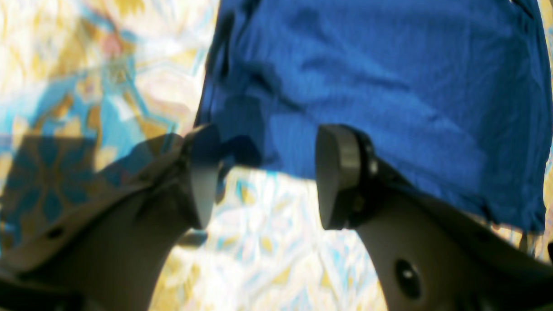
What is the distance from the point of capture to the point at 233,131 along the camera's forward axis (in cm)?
17.0

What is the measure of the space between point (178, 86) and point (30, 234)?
10.8cm

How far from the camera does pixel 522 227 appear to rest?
0.388 meters

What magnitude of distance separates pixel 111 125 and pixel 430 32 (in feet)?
1.030

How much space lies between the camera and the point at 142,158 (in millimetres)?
145

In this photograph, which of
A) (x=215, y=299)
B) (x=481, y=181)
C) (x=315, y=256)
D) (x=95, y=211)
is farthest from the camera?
(x=481, y=181)

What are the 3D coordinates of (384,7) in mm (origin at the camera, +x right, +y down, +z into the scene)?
(101, -140, 231)

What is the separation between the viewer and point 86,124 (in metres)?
0.131

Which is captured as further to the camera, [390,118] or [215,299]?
[390,118]

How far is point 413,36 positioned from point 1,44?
0.315 meters

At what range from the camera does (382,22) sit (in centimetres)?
23.1

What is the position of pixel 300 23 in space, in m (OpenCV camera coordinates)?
(0.018, -0.102, 0.190)

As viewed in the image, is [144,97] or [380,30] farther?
[380,30]

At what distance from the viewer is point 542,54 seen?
1.338 ft

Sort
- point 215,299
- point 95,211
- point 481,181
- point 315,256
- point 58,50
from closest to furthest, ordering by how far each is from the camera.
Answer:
point 95,211 < point 58,50 < point 215,299 < point 315,256 < point 481,181

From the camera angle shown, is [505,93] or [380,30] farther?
[505,93]

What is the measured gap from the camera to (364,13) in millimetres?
220

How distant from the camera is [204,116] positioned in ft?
0.525

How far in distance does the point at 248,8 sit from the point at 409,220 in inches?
6.53

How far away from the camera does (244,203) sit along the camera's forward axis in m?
0.177

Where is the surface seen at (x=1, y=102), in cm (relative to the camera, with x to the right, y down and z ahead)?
(-13.2, -2.5, 11.5)

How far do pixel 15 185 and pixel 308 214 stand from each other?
18.1cm

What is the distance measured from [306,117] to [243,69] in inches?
2.40
